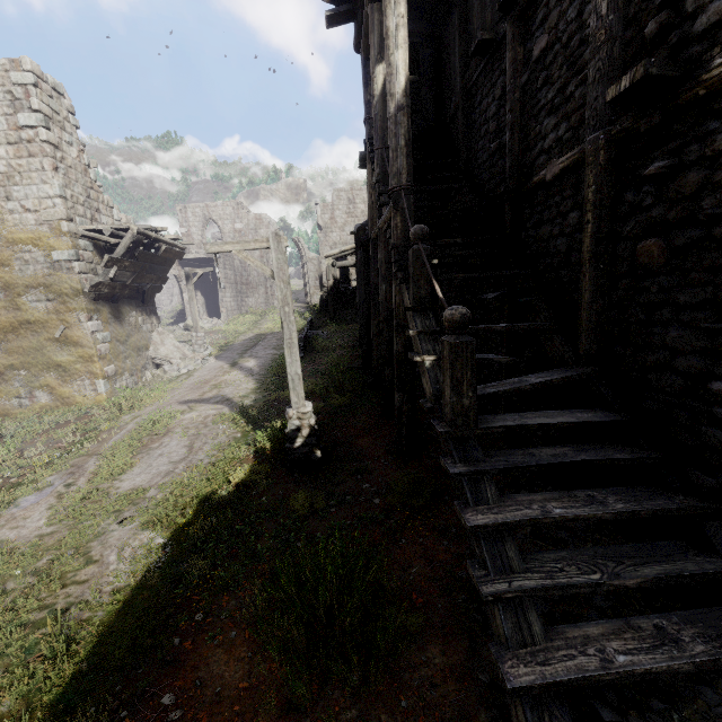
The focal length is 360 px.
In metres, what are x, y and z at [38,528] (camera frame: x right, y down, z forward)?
(-5.55, 2.89, 6.22)

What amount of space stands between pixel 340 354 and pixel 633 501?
14684 mm

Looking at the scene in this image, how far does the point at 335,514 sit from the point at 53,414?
480 inches

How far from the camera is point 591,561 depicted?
322 centimetres

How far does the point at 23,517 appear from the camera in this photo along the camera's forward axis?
6574mm

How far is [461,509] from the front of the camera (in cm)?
354

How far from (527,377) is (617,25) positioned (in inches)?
158

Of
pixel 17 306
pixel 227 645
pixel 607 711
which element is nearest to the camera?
pixel 607 711

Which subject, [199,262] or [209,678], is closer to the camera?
[209,678]

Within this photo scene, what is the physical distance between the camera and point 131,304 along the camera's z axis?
15969 millimetres

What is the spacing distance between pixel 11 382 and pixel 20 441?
3.43 metres

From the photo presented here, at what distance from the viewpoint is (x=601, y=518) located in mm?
3326

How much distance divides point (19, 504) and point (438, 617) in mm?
8022

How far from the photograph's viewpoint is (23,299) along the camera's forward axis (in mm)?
12422

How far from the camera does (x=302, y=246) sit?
3600cm

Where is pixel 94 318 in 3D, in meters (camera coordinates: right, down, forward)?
(-9.75, -1.55, 13.20)

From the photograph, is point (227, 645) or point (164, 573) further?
point (164, 573)

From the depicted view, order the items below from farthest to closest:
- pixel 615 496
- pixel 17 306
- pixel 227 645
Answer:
pixel 17 306, pixel 227 645, pixel 615 496

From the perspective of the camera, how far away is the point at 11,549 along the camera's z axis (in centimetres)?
566

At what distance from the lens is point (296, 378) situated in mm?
7516

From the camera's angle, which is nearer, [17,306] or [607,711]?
[607,711]

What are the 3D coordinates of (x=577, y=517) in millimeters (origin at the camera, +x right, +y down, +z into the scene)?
(1991, 1440, 3326)

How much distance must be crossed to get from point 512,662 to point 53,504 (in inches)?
323
